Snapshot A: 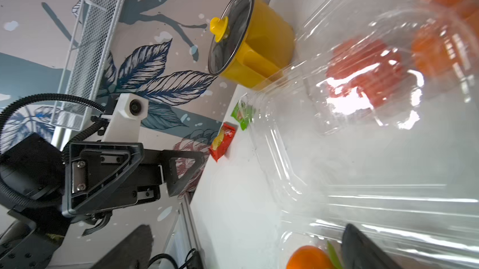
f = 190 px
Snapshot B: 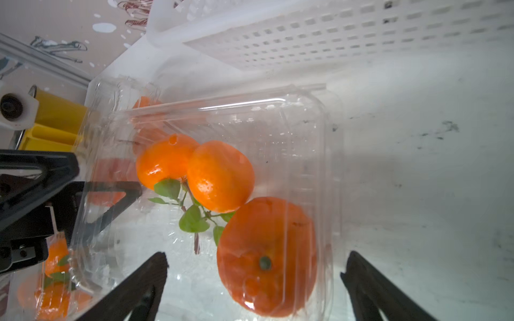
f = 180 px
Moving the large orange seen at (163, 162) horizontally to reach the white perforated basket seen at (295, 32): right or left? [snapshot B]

right

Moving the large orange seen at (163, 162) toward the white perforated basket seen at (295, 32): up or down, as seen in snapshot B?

up

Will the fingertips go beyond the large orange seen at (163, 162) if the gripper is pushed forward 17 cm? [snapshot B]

yes

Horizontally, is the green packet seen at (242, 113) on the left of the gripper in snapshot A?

yes

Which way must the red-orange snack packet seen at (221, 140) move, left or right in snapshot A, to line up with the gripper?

right

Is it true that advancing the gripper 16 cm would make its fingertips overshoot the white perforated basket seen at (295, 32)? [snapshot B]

yes

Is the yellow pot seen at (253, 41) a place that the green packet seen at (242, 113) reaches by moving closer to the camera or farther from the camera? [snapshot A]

closer

